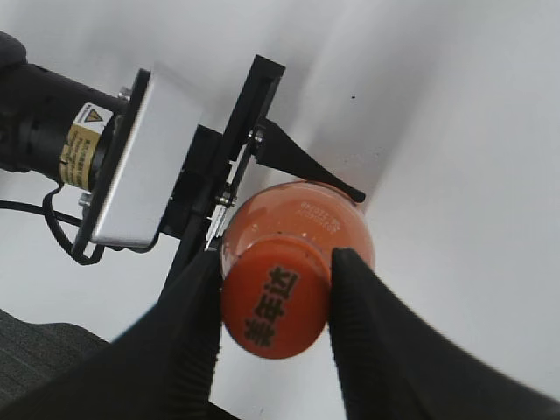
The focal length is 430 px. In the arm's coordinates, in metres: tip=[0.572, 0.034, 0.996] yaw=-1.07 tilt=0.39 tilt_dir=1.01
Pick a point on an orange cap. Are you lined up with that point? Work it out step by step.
Orange cap: at (276, 286)
Where the gripper would land: (278, 284)
Gap right in the image ≈ 0.002 m
Gap up in the image ≈ 0.002 m
Image right, in the arm's axes = (cos(yaw), sin(yaw)) = (cos(-1.07), sin(-1.07)) = (0.480, -0.877)
Image up, in the arm's axes = (-sin(yaw), cos(yaw)) = (0.877, 0.480)
Move = gap right × image right + gap up × image up = 0.002 × (0.480, -0.877) + 0.002 × (0.877, 0.480) = (0.003, -0.001) m
Goal = tip + move = (0.572, 0.034) + (0.003, -0.001) = (0.575, 0.033) m
Distance to move = √(0.003² + (-0.001)²) = 0.003 m
Lined up (within 0.02 m)? 0.003 < 0.02, so yes
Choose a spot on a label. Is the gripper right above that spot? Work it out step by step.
Label: at (86, 130)
Where the gripper would land: (278, 284)
Gap right in the image ≈ -0.117 m
Gap up in the image ≈ 0.049 m
Image right, in the arm's axes = (cos(yaw), sin(yaw)) = (cos(-1.07), sin(-1.07)) = (0.480, -0.877)
Image up, in the arm's axes = (-sin(yaw), cos(yaw)) = (0.877, 0.480)
Move = gap right × image right + gap up × image up = -0.117 × (0.480, -0.877) + 0.049 × (0.877, 0.480) = (-0.013, 0.126) m
Goal = tip + move = (0.572, 0.034) + (-0.013, 0.126) = (0.559, 0.160) m
Distance to move = √((-0.013)² + 0.126²) = 0.127 m
Lined up (within 0.02 m)? 0.127 ≥ 0.02, so no
